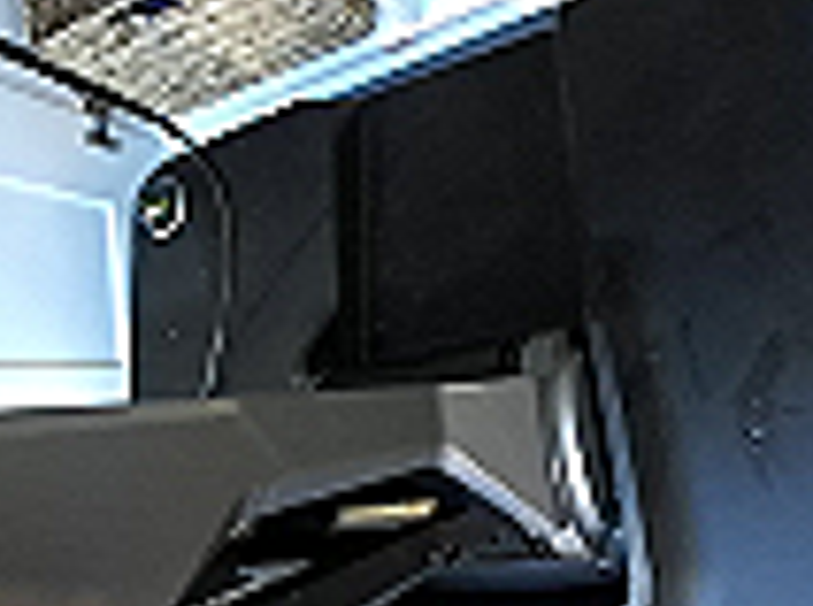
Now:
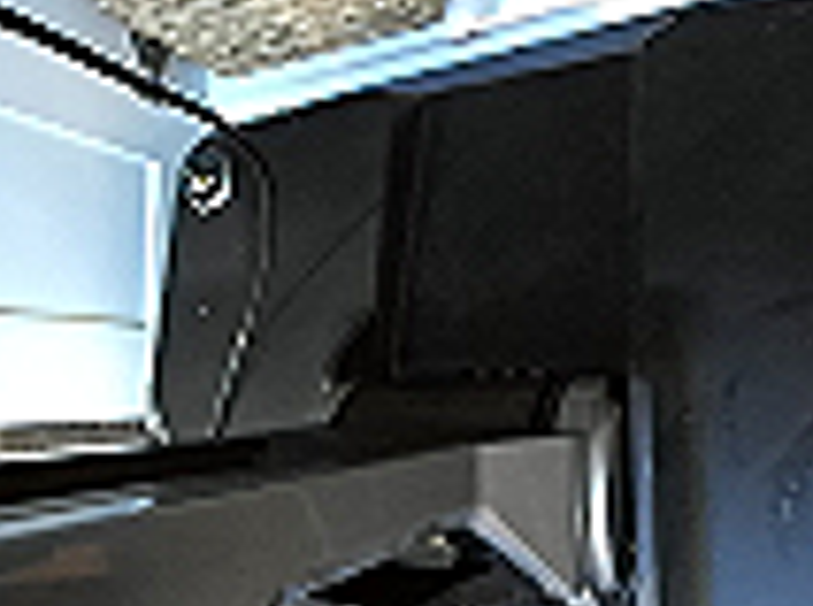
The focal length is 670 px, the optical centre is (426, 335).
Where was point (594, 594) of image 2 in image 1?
[578, 531]
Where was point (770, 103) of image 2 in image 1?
[684, 51]
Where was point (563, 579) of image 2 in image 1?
[545, 516]
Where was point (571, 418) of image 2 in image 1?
[533, 364]
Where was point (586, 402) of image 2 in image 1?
[547, 349]
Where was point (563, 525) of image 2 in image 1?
[538, 464]
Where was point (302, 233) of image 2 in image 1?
[260, 245]
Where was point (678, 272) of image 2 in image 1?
[621, 221]
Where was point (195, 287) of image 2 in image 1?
[161, 315]
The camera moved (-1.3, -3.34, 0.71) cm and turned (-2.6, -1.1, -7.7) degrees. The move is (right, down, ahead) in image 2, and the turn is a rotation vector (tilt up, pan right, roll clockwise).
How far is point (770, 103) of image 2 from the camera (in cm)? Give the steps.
In image 1: (684, 51)
Lens distortion: small
With the camera's turn undone = (684, 51) rotated by (2.6, 1.1, 7.7) degrees = (743, 51)
Disparity in y = 51 - 103 = -52 px
Pixels from centre = 51 - 335 = -284 px
Depth = (focal length * move down - pixels from centre * move ahead) / disparity = (670 * (-3.34) - (-284) * 0.71) / (-52) = (-2237.8 - (-201.64)) / (-52) = -2036.16 / (-52) = 39.2 cm
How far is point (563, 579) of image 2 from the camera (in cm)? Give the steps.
In image 1: (545, 516)
Lens distortion: small
With the camera's turn undone = (545, 516) rotated by (2.6, 1.1, 7.7) degrees = (534, 499)
Disparity in y = 499 - 579 = -80 px
Pixels from centre = 499 - 335 = 164 px
Depth = (focal length * move down - pixels from centre * move ahead) / disparity = (670 * (-3.34) - 164 * 0.71) / (-80) = (-2237.8 - 116.44) / (-80) = -2354.24 / (-80) = 29.4 cm
